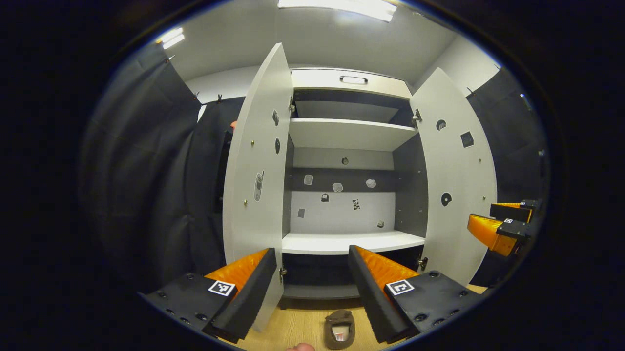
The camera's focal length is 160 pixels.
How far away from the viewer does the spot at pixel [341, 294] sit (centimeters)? It's about 37.6 cm away.
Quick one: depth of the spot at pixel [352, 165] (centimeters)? Around 71.7 cm.
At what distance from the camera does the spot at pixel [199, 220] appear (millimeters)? It's roughly 779 mm from the lens.
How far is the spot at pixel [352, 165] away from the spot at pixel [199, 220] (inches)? Just about 38.9 in.
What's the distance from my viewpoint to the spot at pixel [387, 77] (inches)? 19.6 in.
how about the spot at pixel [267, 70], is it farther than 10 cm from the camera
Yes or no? Yes
